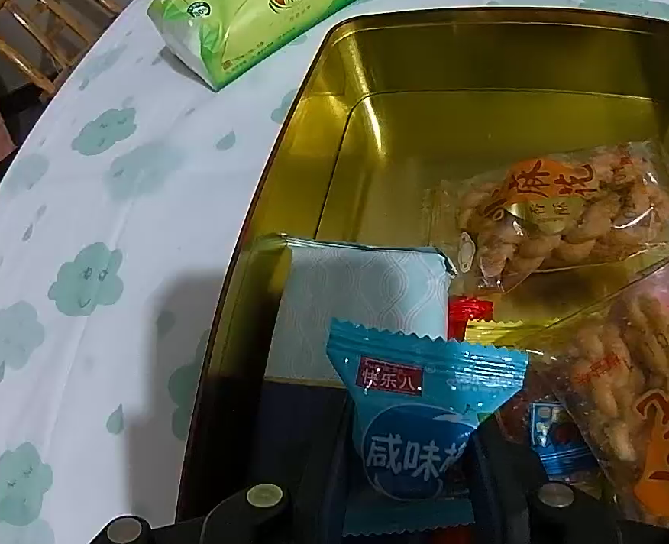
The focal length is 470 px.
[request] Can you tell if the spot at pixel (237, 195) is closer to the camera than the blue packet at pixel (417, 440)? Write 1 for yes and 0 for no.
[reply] 0
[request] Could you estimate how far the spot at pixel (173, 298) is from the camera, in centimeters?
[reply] Approximately 20.9 centimeters.
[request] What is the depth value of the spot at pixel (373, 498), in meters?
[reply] Approximately 0.102 meters.
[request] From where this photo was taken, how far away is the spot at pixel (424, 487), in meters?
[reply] Approximately 0.097 meters.
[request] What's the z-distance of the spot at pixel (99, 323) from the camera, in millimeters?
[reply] Approximately 218 millimeters.
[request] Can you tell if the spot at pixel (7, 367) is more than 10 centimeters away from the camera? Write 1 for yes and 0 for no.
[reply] 1
